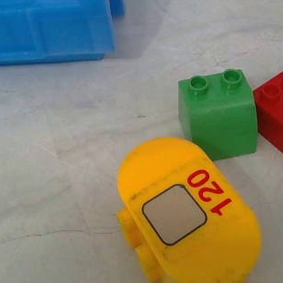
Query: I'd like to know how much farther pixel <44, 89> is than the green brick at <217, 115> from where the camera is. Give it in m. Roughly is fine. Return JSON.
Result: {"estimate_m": 0.05}
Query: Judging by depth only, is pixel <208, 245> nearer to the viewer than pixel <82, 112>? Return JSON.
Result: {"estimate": true}
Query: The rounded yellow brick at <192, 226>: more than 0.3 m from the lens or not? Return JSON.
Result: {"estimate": false}
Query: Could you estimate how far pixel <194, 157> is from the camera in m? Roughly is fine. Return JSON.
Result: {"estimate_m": 0.15}
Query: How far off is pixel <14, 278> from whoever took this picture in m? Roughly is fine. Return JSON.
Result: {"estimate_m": 0.16}
